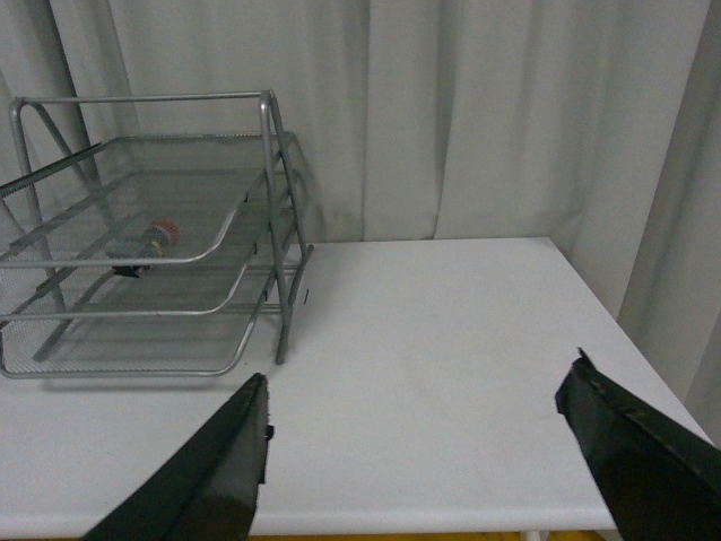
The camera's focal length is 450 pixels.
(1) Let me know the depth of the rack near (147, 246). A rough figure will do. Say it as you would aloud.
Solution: forty-four centimetres
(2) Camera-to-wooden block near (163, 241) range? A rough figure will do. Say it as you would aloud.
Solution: wooden block not visible
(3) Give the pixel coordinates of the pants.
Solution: not in view
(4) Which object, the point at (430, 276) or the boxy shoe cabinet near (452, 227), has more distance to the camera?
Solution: no boxy shoe cabinet in this image
